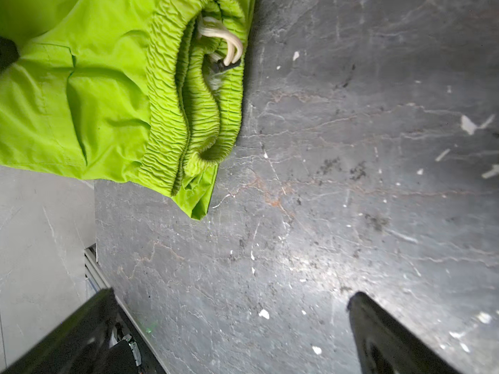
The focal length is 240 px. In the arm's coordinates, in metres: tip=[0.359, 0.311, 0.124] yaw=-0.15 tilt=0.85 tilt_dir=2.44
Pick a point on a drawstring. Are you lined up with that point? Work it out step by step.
Drawstring: at (210, 28)
Spot straight below the gripper: (336, 231)
Gap right in the image ≈ -0.076 m
Gap up in the image ≈ 0.139 m
Image right, in the arm's axes = (cos(yaw), sin(yaw)) = (cos(-0.15), sin(-0.15)) = (0.989, -0.149)
Image up, in the arm's axes = (-sin(yaw), cos(yaw)) = (0.149, 0.989)
Move = gap right × image right + gap up × image up = -0.076 × (0.989, -0.149) + 0.139 × (0.149, 0.989) = (-0.054, 0.149) m
New position = tip + move = (0.359, 0.311) + (-0.054, 0.149) = (0.305, 0.460) m
Length of the move = √((-0.054)² + 0.149²) = 0.158 m
Lined up (within 0.02 m)? 0.158 ≥ 0.02, so no
